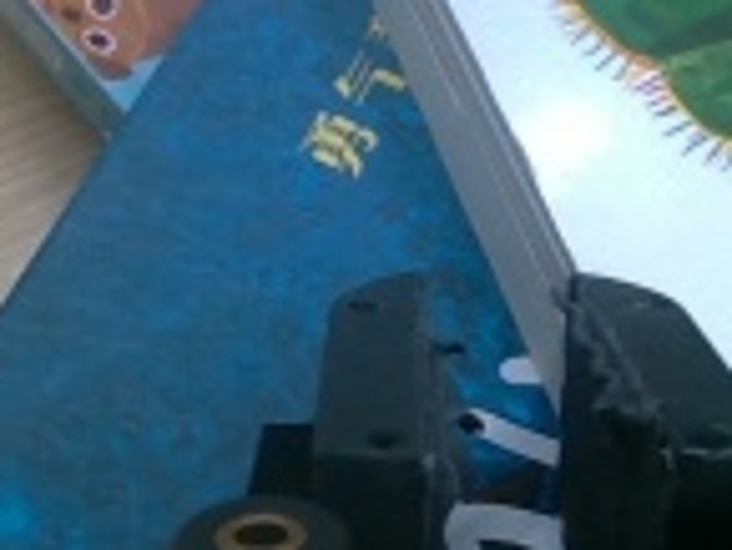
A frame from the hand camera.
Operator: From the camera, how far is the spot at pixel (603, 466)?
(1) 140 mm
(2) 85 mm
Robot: (2)
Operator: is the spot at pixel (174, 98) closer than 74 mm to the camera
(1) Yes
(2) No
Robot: (2)
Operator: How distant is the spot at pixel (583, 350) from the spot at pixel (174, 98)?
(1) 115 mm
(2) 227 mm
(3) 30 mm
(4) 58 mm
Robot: (4)
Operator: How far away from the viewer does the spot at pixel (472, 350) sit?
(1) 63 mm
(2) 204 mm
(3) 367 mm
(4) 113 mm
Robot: (4)
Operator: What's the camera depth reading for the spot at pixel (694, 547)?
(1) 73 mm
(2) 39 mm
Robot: (1)
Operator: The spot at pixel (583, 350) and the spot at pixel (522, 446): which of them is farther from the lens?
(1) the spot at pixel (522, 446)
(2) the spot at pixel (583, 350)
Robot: (1)
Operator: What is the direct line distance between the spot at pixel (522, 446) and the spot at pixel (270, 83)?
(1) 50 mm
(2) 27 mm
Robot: (1)
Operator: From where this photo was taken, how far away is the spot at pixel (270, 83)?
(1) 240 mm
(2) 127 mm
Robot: (2)
